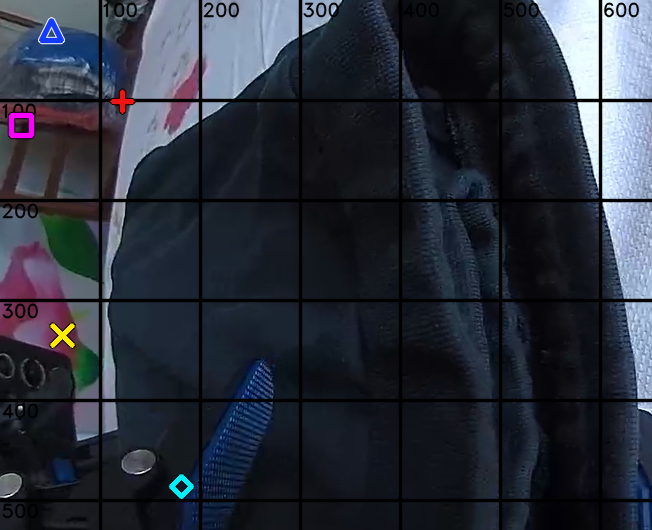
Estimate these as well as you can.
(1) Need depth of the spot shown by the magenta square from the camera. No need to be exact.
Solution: 4 feet
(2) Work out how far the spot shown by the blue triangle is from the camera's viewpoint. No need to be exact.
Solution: 4 feet
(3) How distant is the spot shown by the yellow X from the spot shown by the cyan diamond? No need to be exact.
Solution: 5 feet
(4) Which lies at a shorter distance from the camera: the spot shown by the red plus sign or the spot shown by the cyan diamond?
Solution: The spot shown by the cyan diamond
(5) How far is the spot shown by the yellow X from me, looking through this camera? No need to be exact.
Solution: 5 feet
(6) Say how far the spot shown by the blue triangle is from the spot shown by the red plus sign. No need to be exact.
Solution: 1 foot
